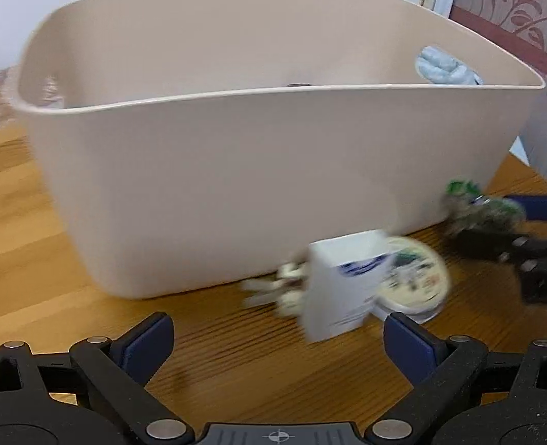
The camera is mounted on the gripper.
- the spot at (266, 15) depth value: 288 mm
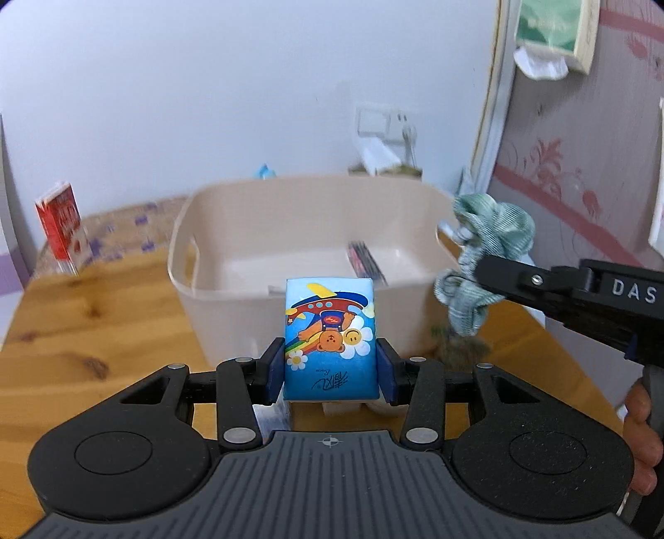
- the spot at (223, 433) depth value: 61 mm
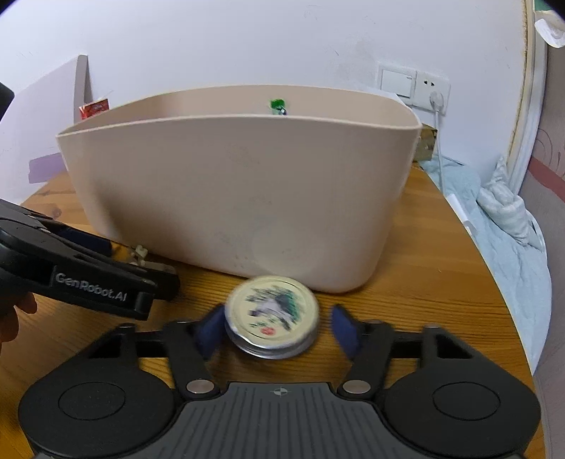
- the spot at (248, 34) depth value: 469 mm
